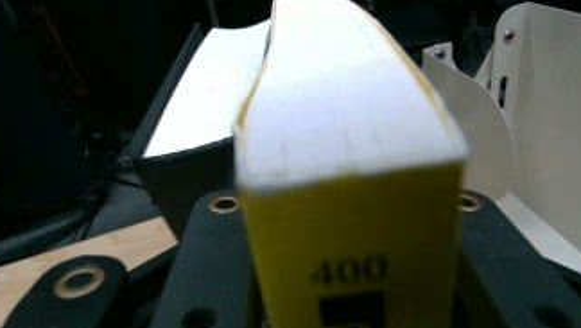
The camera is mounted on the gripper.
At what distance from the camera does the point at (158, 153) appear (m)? 0.110
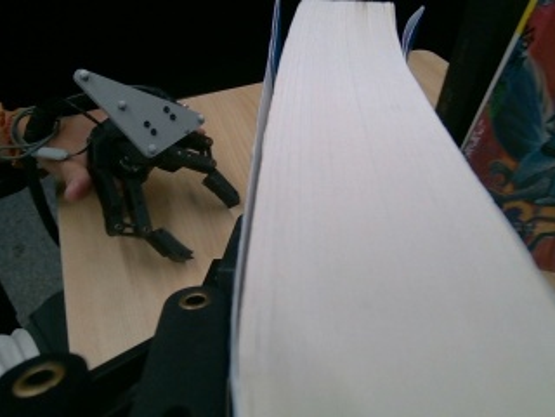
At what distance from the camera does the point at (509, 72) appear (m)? 0.215
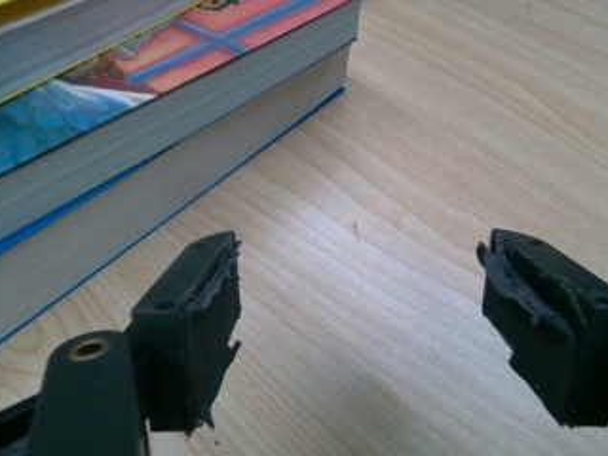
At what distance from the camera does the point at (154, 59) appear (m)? 0.132
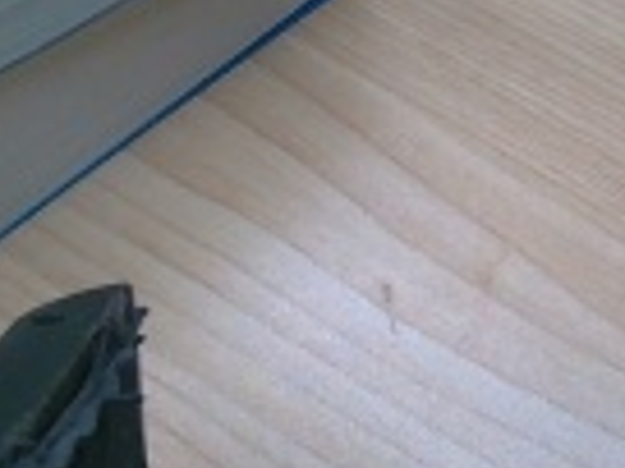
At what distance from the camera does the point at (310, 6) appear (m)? 0.206
